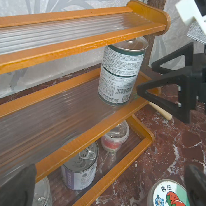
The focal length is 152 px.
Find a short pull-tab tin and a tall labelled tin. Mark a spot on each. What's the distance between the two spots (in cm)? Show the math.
Short pull-tab tin: pixel (80, 171), depth ≈ 26.6 cm
Tall labelled tin: pixel (121, 71), depth ≈ 25.9 cm
Offset in the image plane ≈ 17.9 cm
Depth offset = 26.6 − 25.9 = 0.7 cm
Total distance = √(offset in the image plane² + depth offset²) = √(17.9² + 0.7²) = 17.9 cm
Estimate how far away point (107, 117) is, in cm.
28.9
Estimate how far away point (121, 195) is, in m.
0.338
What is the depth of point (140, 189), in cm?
35.2
